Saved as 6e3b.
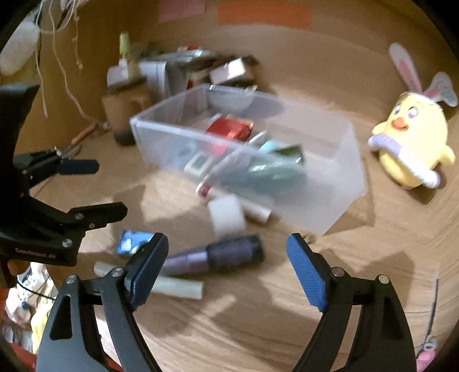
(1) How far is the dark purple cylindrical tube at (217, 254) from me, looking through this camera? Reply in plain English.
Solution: Somewhere near 0.131 metres.
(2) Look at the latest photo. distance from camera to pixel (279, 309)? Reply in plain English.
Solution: It's roughly 0.117 metres from the lens.
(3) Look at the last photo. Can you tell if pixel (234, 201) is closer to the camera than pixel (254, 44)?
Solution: Yes
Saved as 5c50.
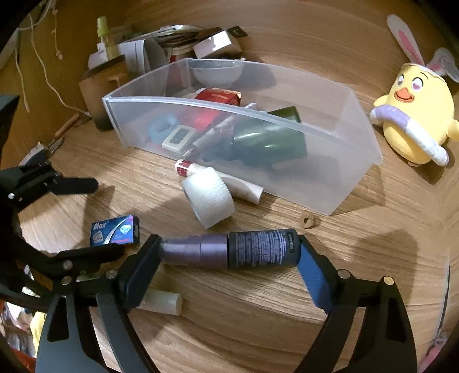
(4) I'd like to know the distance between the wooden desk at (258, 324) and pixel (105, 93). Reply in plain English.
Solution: It comes to 0.322 metres.
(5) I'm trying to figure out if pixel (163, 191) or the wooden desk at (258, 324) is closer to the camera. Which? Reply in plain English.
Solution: The wooden desk at (258, 324), I think.
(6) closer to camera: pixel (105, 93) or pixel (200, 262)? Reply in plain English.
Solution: Closer: pixel (200, 262)
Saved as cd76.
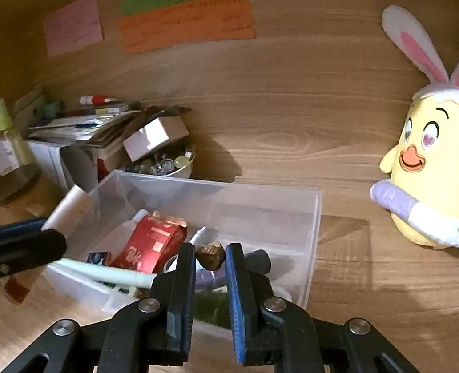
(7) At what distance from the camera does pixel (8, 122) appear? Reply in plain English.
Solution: I'd estimate 0.287 metres.
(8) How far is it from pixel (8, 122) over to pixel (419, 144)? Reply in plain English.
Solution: approx 0.512 metres
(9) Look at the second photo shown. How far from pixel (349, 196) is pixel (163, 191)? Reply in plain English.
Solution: About 0.184 metres apart.
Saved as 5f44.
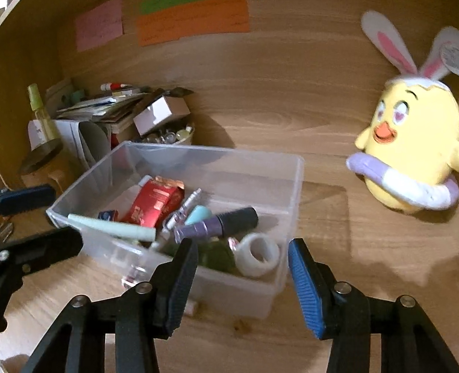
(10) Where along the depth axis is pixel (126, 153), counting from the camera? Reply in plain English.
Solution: I'd estimate 0.317 metres.
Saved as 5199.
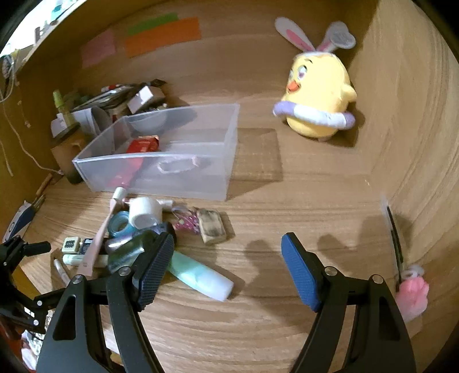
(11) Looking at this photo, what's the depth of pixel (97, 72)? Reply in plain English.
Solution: The depth is 0.329 metres.
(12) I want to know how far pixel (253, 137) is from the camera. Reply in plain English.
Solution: It's 0.334 metres away.
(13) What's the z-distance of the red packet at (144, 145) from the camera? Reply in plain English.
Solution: Close to 0.303 metres.
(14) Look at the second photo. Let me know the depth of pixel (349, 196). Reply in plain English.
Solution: Looks like 0.147 metres.
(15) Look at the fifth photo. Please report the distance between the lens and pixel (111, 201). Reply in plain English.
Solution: 0.213 metres, roughly.
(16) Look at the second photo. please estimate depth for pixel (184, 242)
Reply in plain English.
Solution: Estimated at 0.105 metres.
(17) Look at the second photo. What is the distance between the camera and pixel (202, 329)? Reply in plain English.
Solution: Approximately 0.087 metres.
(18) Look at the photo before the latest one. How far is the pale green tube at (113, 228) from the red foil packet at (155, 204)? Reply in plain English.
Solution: It comes to 0.067 metres.
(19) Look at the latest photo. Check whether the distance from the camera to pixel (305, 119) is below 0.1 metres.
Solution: No
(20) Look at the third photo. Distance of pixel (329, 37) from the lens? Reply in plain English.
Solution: 0.293 metres.
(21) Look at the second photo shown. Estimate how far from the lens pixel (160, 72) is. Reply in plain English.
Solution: Looks like 0.195 metres.
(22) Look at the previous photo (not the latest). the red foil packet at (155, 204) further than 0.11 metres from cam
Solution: Yes
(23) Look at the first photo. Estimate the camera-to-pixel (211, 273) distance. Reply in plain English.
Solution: I'd say 0.141 metres.
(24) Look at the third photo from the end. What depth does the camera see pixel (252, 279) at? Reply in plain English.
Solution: Somewhere near 0.096 metres.
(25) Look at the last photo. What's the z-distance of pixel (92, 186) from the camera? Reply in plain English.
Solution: Its depth is about 0.254 metres.
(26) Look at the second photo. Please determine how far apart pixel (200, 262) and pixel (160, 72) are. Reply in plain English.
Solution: 0.240 metres or so.
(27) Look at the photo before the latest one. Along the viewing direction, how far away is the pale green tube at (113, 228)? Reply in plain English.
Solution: It's roughly 0.221 metres from the lens.
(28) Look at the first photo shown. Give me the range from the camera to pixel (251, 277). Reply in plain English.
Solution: It's 0.139 metres away.
